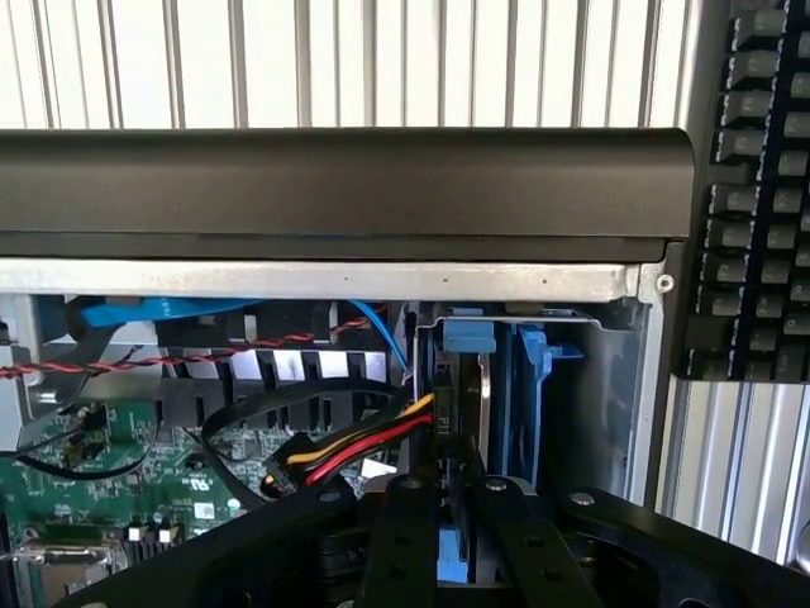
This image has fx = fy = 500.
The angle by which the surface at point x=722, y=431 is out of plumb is 90°.
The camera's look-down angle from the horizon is 80°.
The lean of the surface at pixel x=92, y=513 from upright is 89°.
